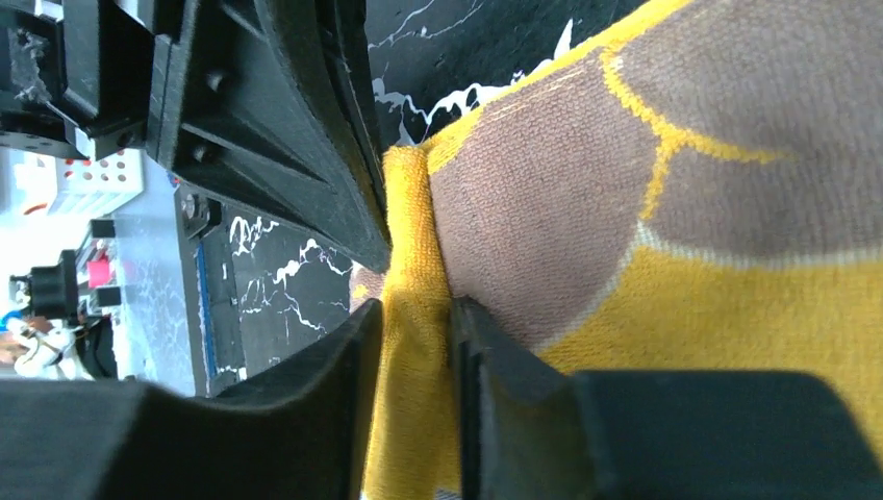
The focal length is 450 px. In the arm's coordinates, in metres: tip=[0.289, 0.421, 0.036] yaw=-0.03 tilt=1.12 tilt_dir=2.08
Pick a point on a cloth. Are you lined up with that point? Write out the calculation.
Cloth: at (648, 210)
Going straight down, the gripper lands at: (417, 306)
Error right in the picture ≈ 0.073 m
Error up in the picture ≈ 0.027 m
Picture right, in the arm's axes = (cos(yaw), sin(yaw)) = (cos(-0.03), sin(-0.03)) = (1.000, -0.030)
Picture up, in the arm's axes = (-sin(yaw), cos(yaw)) = (0.030, 1.000)
Move = error right × picture right + error up × picture up = 0.073 × (1.000, -0.030) + 0.027 × (0.030, 1.000) = (0.074, 0.025) m
Target = tip + move = (0.289, 0.421) + (0.074, 0.025) = (0.363, 0.446) m
Length of the move = √(0.074² + 0.025²) = 0.078 m
Lined up (within 0.02 m)? 0.078 ≥ 0.02, so no
